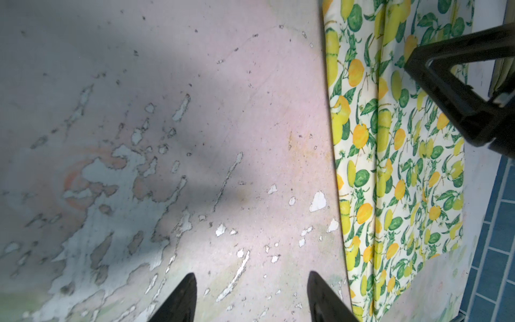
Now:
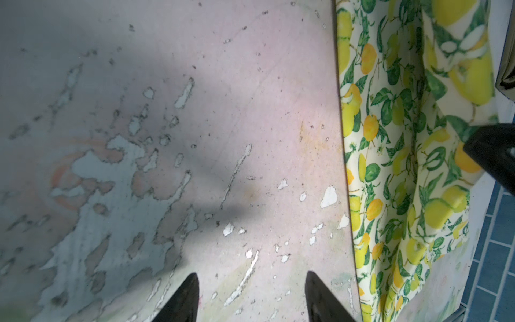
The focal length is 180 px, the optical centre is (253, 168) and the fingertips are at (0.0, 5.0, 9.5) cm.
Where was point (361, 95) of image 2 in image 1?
[349, 106]
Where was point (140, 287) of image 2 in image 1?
[139, 280]
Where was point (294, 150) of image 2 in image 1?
[284, 158]
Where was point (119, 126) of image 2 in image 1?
[123, 137]
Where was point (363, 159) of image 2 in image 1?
[352, 165]
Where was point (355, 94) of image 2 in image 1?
[343, 105]
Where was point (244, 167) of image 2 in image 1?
[236, 173]
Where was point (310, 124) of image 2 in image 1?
[299, 134]
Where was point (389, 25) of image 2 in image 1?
[376, 41]
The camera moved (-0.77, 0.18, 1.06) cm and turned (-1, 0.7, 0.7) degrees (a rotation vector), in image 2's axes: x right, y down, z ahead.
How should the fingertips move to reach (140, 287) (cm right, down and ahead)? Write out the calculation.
Match in image 1: (139, 280)
Lens distortion: small
Without the rotation = (139, 280) rotated by (1, -0.7, -0.7) degrees = (138, 278)
Disparity in y = 278 − 287 = -9 px, too small to triangulate
Depth ≈ 9.4 cm
Right of the camera ≈ -5.8 cm
Down from the camera ≈ 5.8 cm
Offset = (right, down, depth) − fingertips = (-5.8, 5.8, 9.4) − (0.0, 5.0, 9.5) = (-5.8, 0.8, -0.1) cm
Between the fingers? no
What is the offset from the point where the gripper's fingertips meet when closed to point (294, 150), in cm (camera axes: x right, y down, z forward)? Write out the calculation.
Match in image 1: (284, 158)
Lens distortion: small, but non-square pixels can throw off triangulation
Depth ≈ 13.0 cm
Right of the camera = (x − centre x) × depth / focal length = (294 − 253) × 13.0 / 180 = 3.0 cm
Down from the camera = (y − centre y) × depth / focal length = (150 − 168) × 13.0 / 180 = -1.3 cm
Offset = (right, down, depth) − fingertips = (3.0, -1.3, 13.0) − (0.0, 5.0, 9.5) = (3.0, -6.3, 3.5) cm
Between the fingers? no
